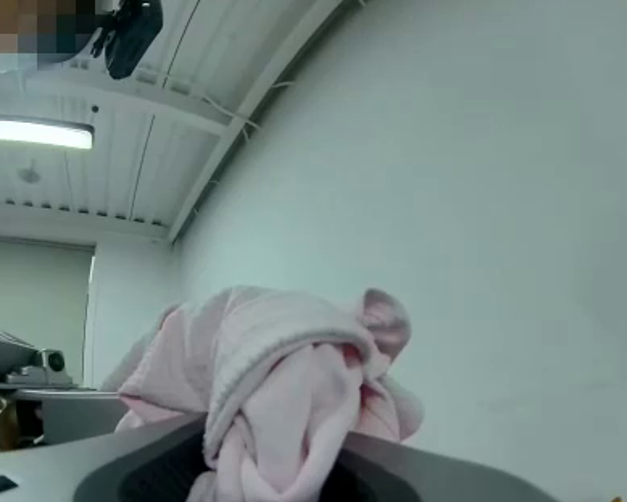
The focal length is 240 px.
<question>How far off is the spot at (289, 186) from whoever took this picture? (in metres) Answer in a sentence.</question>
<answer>From where the picture was taken, the spot at (289, 186) is about 1.32 meters away.</answer>
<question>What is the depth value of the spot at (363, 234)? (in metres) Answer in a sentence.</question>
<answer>The distance from the camera to the spot at (363, 234) is 0.89 meters.</answer>
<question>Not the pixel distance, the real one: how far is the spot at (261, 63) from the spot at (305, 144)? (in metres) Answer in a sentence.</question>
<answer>Measured in 3D, the distance from the spot at (261, 63) to the spot at (305, 144) is 0.81 meters.</answer>
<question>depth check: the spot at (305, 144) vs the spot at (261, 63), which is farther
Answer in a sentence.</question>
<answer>Between the spot at (261, 63) and the spot at (305, 144), the one that lies farther from the camera is the spot at (261, 63).</answer>
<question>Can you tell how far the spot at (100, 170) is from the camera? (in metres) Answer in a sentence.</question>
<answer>Along the camera's viewing axis, the spot at (100, 170) is 1.87 meters out.</answer>
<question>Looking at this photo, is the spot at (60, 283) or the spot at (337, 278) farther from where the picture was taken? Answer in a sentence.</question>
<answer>Of the spot at (60, 283) and the spot at (337, 278), the one sitting further away is the spot at (60, 283).</answer>
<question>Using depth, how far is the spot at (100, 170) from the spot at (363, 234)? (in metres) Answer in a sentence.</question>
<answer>The vector from the spot at (100, 170) to the spot at (363, 234) has a length of 2.62 meters.</answer>
